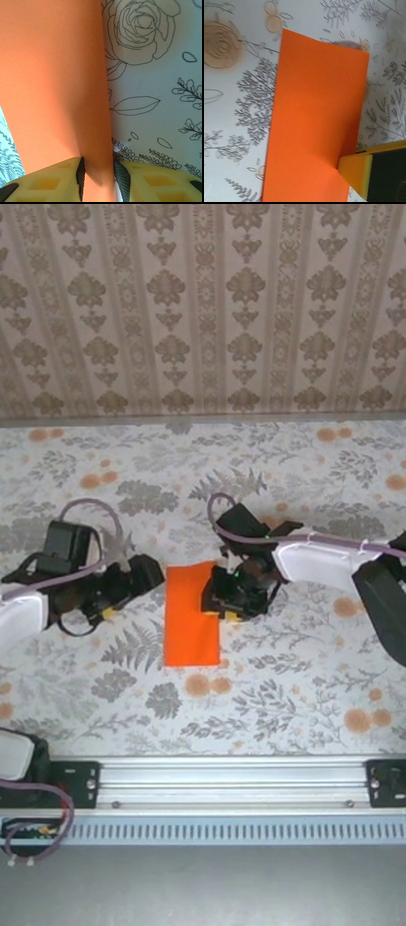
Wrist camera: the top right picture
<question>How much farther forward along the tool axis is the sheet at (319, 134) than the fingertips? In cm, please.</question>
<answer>9.5 cm.</answer>
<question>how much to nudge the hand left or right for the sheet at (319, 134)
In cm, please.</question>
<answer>Right: 2.8 cm.</answer>
